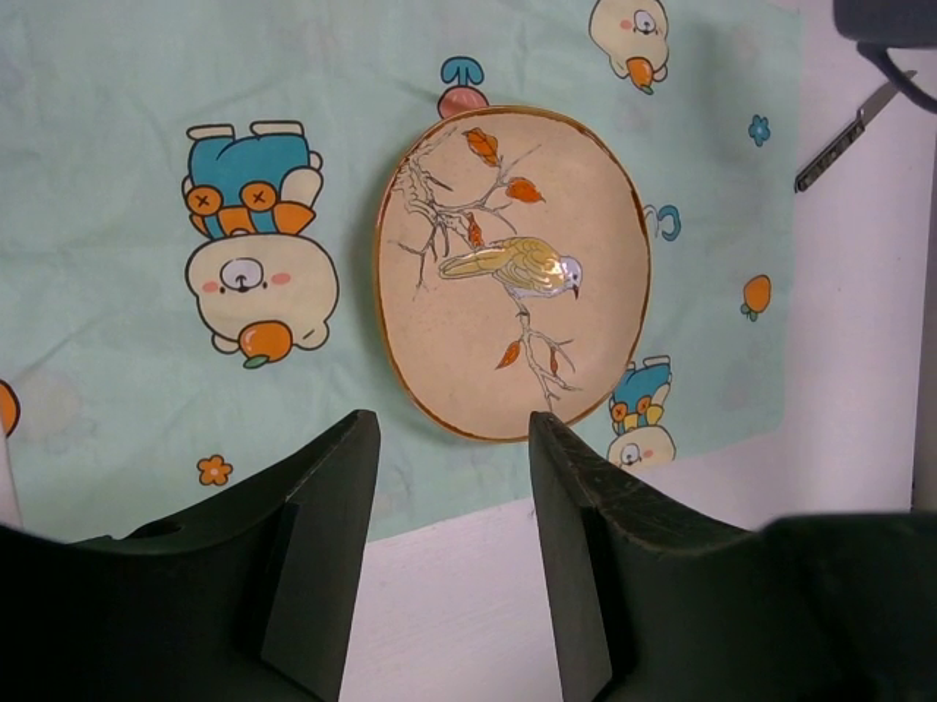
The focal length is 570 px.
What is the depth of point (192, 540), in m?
0.066
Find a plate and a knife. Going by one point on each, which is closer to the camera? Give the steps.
Plate: at (513, 249), depth ≈ 35.1 cm
Knife: at (883, 95), depth ≈ 55.4 cm
Compare the depths: 35.1 < 55.4
Answer: plate
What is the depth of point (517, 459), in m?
0.381
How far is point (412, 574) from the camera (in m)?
0.352
